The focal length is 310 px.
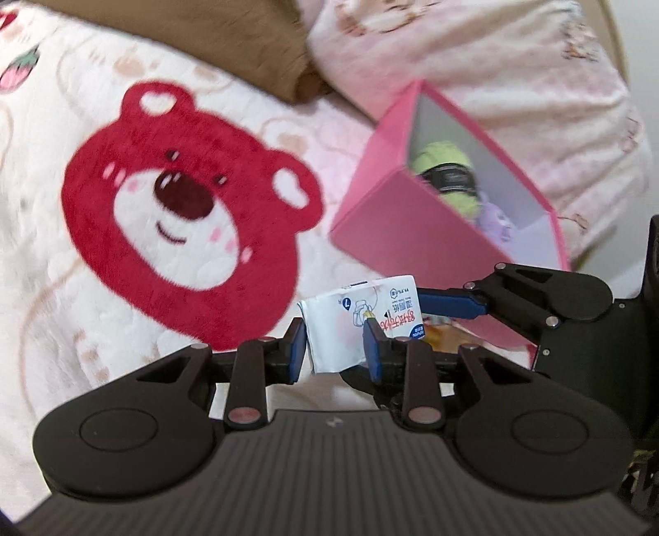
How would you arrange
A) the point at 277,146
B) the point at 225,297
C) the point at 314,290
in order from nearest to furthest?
1. the point at 225,297
2. the point at 314,290
3. the point at 277,146

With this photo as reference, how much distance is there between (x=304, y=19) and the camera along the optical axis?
0.914ft

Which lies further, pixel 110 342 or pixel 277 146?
pixel 277 146

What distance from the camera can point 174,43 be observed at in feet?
0.886

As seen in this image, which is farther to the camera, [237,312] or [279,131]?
[279,131]

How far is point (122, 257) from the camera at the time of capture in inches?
7.01

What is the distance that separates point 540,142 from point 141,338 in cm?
50.7

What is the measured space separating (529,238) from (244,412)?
1.529ft

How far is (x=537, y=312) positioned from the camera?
0.134 metres

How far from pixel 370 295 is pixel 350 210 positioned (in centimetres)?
9.4

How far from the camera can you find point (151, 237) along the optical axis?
0.196m

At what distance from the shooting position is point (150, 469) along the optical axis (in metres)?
0.038

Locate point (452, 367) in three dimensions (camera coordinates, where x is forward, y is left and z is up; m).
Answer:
(0.092, -0.041, -0.037)

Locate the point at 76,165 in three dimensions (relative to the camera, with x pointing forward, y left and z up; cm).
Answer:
(17.8, 20.6, 7.3)

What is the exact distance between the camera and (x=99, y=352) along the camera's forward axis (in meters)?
0.142

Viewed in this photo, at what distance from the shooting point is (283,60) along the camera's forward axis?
0.282 metres

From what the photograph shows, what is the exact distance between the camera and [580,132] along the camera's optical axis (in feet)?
1.035

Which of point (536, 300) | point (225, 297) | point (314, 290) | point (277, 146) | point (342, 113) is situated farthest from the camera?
point (342, 113)

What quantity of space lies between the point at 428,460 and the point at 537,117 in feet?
1.469

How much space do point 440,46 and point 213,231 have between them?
0.320 metres

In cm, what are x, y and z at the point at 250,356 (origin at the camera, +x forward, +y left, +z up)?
(9.2, 2.6, -3.2)

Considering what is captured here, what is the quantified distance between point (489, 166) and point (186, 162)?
1.184ft
